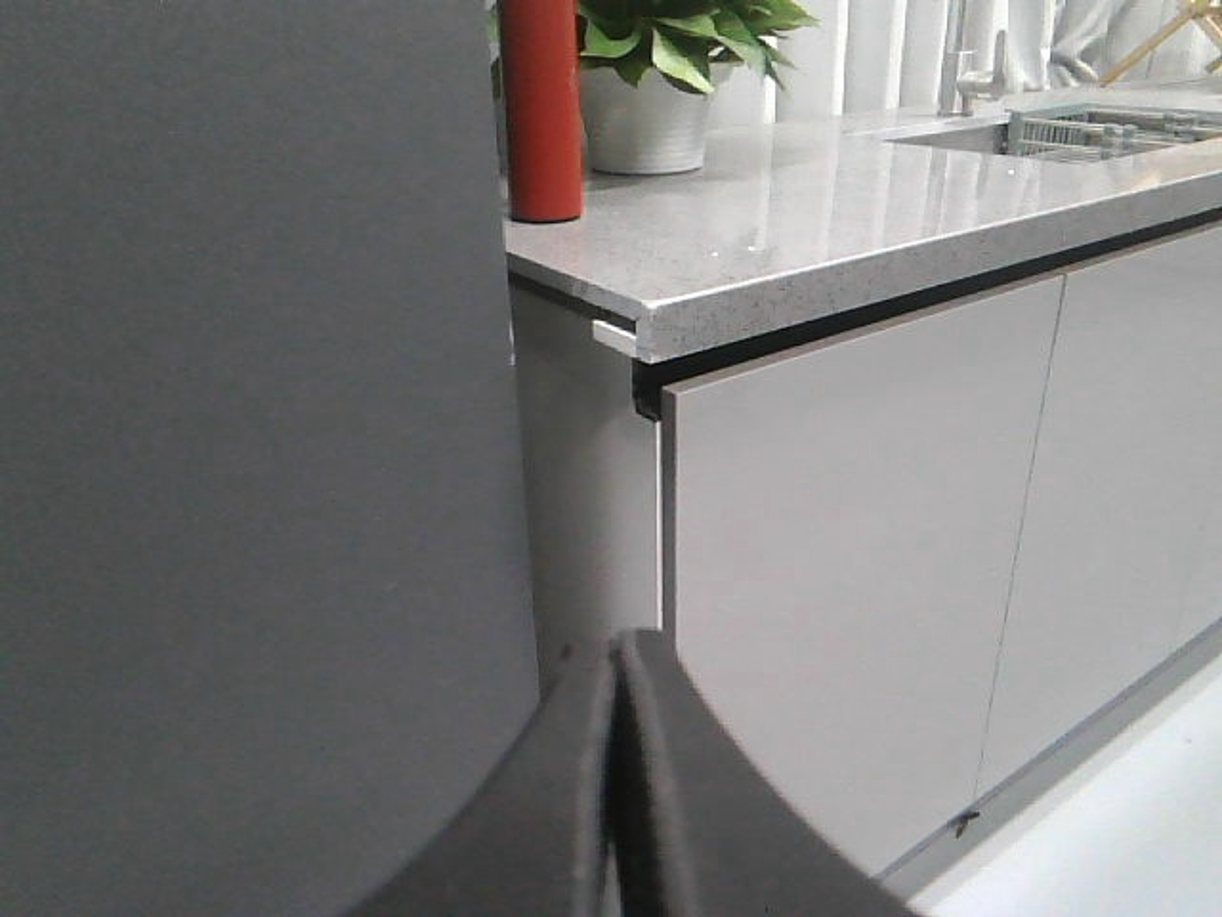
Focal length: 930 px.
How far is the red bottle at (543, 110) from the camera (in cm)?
83.8
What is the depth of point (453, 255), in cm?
53.4
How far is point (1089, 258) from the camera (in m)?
1.003
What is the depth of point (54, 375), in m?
0.424
